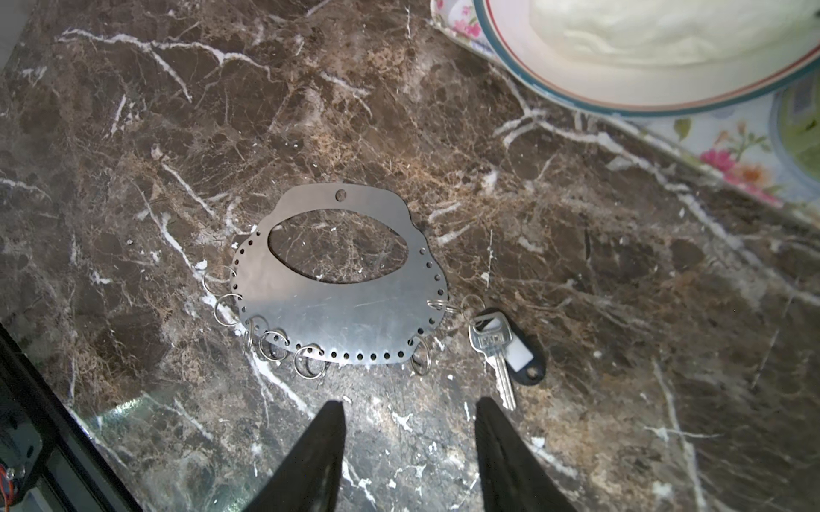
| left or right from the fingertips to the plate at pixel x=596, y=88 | Right |
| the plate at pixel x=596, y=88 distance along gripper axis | 11.5 cm |
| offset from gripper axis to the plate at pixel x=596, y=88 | Right: 10.0 cm; up: 9.4 cm |
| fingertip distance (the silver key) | 9.3 cm |
